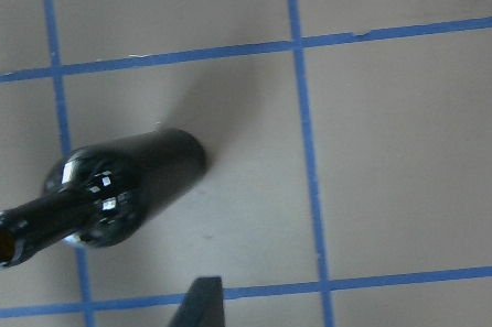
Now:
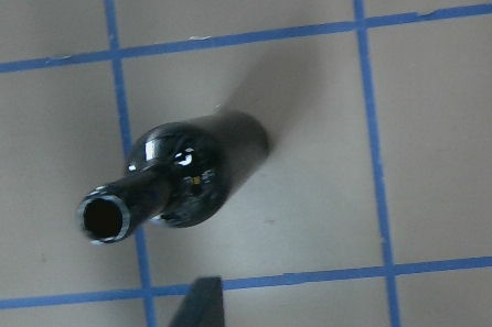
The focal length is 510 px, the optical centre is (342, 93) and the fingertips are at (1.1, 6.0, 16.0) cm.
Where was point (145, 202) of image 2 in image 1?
[48, 226]
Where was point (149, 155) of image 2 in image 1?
[65, 177]
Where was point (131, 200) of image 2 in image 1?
[31, 226]
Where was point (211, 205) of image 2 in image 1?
[130, 224]
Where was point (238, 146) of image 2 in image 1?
[162, 167]
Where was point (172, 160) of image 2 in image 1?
[87, 183]
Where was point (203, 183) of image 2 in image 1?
[119, 204]
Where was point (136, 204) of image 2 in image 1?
[38, 229]
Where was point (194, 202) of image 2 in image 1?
[111, 222]
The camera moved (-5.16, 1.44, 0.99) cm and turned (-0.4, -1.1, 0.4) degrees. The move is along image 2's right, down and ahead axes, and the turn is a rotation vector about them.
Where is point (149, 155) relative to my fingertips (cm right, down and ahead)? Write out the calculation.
Match in image 1: (65, 177)
Lens distortion: small
Corrected for the turn = (65, 177) rotated by (0.4, 1.1, -0.4) degrees = (78, 174)
Parallax in x = 78 - 149 = -71 px
Pixels from centre = 78 - 342 = -264 px
Depth = (focal length * move right - pixels from centre * move ahead) / parallax = (510 * (-5.16) - (-264) * 0.99) / (-71) = (-2631.6 - (-261.36)) / (-71) = -2370.24 / (-71) = 33.4 cm
Right of the camera = (x - centre x) * depth / focal length = (149 - 342) * 33.4 / 510 = -12.6 cm
Down from the camera = (y - centre y) * depth / focal length = (155 - 93) * 33.4 / 510 = 4.1 cm
From the fingertips = (right, down, depth) - fingertips = (-12.6, 4.1, 33.4) - (1.1, 6.0, 16.0) = (-13.7, -1.9, 17.4) cm
If I closed now, would that point be between the fingertips? no
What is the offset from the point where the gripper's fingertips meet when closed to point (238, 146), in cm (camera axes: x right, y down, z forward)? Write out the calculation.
Match in image 1: (162, 167)
Lens distortion: small
Corrected for the turn = (162, 167) rotated by (0.4, 1.1, -0.4) degrees = (174, 164)
Parallax in x = 174 - 238 = -64 px
Pixels from centre = 174 - 342 = -168 px
Depth = (focal length * move right - pixels from centre * move ahead) / parallax = (510 * (-5.16) - (-168) * 0.99) / (-64) = (-2631.6 - (-166.32)) / (-64) = -2465.28 / (-64) = 38.5 cm
Right of the camera = (x - centre x) * depth / focal length = (238 - 342) * 38.5 / 510 = -7.9 cm
Down from the camera = (y - centre y) * depth / focal length = (146 - 93) * 38.5 / 510 = 4.0 cm
From the fingertips = (right, down, depth) - fingertips = (-7.9, 4.0, 38.5) - (1.1, 6.0, 16.0) = (-9.0, -2.0, 22.5) cm
If I closed now, would that point be between the fingertips? no
